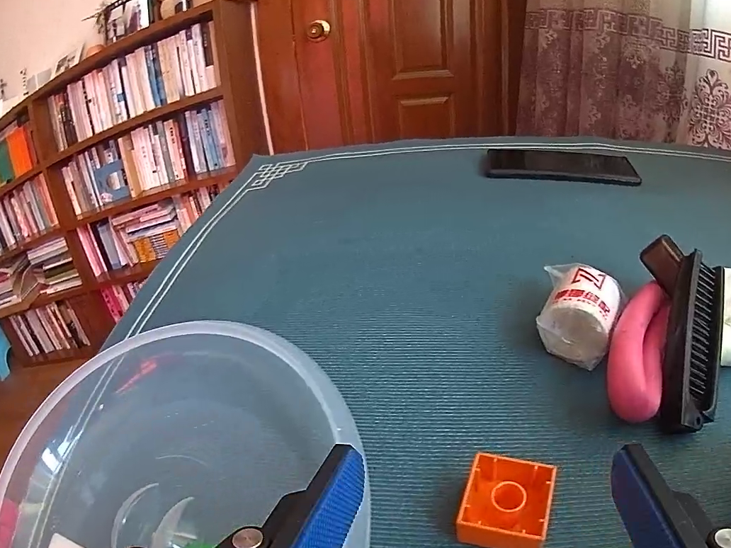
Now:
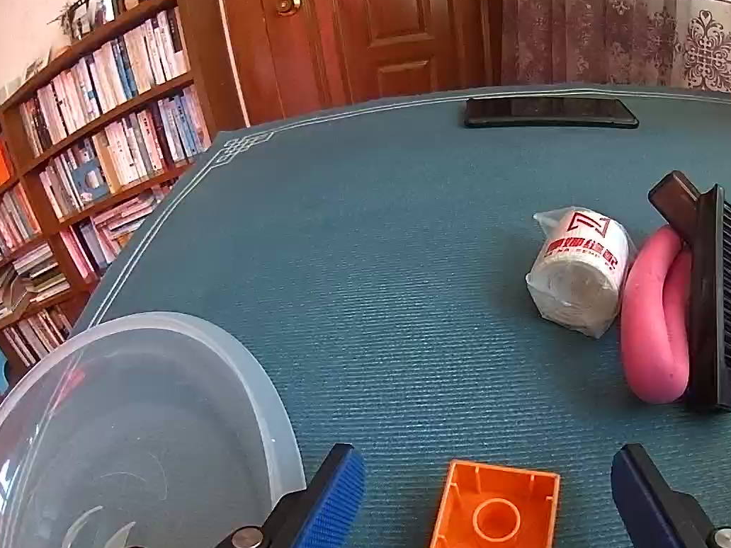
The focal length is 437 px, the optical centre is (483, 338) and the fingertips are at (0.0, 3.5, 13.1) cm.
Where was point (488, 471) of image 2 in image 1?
[503, 461]
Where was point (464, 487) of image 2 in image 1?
[484, 472]
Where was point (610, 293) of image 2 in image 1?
[602, 335]
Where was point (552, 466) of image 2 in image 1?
[550, 463]
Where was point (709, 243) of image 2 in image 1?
[685, 297]
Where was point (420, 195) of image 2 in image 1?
[445, 238]
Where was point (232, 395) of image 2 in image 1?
[294, 391]
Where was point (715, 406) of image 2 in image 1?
[680, 427]
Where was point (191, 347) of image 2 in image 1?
[252, 351]
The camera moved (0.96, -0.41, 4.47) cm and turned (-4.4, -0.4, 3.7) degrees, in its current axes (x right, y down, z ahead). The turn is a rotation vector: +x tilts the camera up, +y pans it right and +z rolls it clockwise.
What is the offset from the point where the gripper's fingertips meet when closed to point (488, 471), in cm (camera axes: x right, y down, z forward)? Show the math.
Match in image 1: (503, 461)
Lens distortion: small
Without the rotation = (503, 461) rotated by (4.4, 0.4, -3.7) degrees = (512, 424)
Shift in y = 424 - 471 = -47 px
Pixels from centre = 424 - 338 = 86 px
Depth = (focal length × move down - pixels from centre × move ahead) / shift = (437 × (-0.41) - 86 × 4.47) / (-47) = (-179.17 - 384.42) / (-47) = -563.59 / (-47) = 12.0 cm
Right of the camera ≈ 0.1 cm
Down from the camera ≈ 3.8 cm
From the fingertips = (right, down, depth) - fingertips = (0.1, 3.8, 12.0) - (0.0, 3.5, 13.1) = (0.1, 0.3, -1.1) cm
If I closed now, would that point be between the fingertips? yes
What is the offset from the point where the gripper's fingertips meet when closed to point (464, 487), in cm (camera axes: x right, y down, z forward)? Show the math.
Match in image 1: (484, 472)
Lens distortion: small
Without the rotation = (484, 472) rotated by (4.4, 0.4, -3.7) degrees = (494, 436)
Shift in y = 436 - 487 = -51 px
Pixels from centre = 436 - 338 = 98 px
Depth = (focal length × move down - pixels from centre × move ahead) / shift = (437 × (-0.41) - 98 × 4.47) / (-51) = (-179.17 - 438.06) / (-51) = -617.23 / (-51) = 12.1 cm
Right of the camera ≈ -0.6 cm
Down from the camera ≈ 4.3 cm
From the fingertips = (right, down, depth) - fingertips = (-0.6, 4.3, 12.1) - (0.0, 3.5, 13.1) = (-0.6, 0.8, -1.0) cm
If I closed now, would that point be between the fingertips? yes
